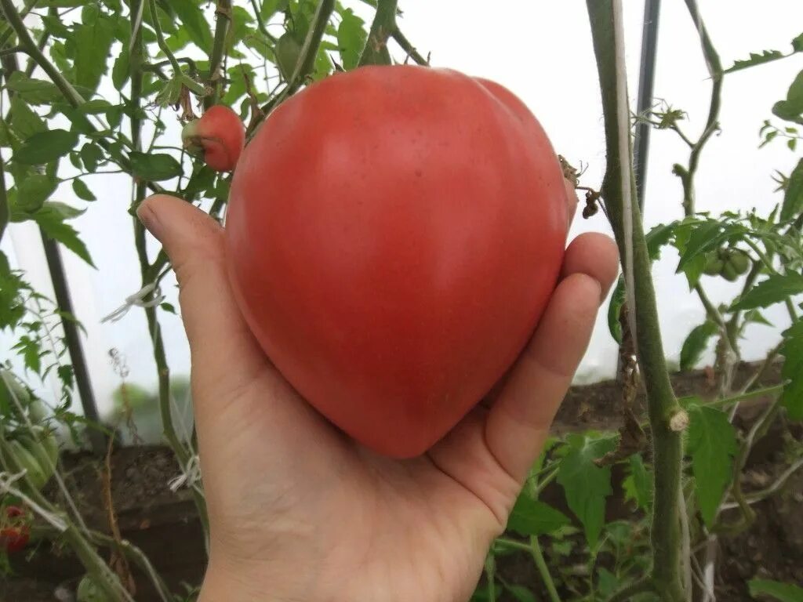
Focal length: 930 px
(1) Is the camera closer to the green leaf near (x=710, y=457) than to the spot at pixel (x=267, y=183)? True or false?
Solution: false
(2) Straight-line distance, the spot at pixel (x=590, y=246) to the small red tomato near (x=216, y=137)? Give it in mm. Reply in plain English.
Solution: Going straight from the spot at pixel (x=590, y=246) to the small red tomato near (x=216, y=137) covers 181 millimetres.
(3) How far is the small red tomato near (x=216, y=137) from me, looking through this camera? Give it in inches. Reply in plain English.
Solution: The small red tomato near (x=216, y=137) appears at a camera distance of 17.1 inches.
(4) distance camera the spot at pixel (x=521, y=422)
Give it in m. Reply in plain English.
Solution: From the lens, the spot at pixel (x=521, y=422) is about 0.497 metres away.
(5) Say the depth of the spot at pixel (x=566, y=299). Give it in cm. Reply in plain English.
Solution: The spot at pixel (x=566, y=299) lies at roughly 42.3 centimetres from the camera.
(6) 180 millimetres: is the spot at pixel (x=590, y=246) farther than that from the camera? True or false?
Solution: true
